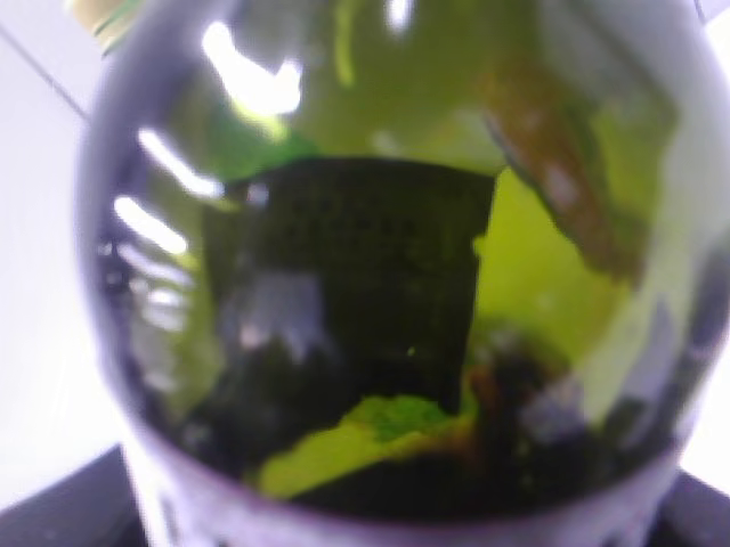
[request] how far away is point (42,473) from the camera in this shot
Reply in plain English.
[reply] Maybe 46.0 centimeters.
[request] Measure point (8,445) to point (22,365), straight line. Reply in plain English.
[reply] About 7.4 centimeters apart.
[request] What depth does the camera see point (81,389) at? Reply in plain English.
[reply] Maybe 44.2 centimeters.
[request] Guess how far point (22,365) is from the lens. Reply in plain English.
[reply] Roughly 42.3 centimeters from the viewpoint.
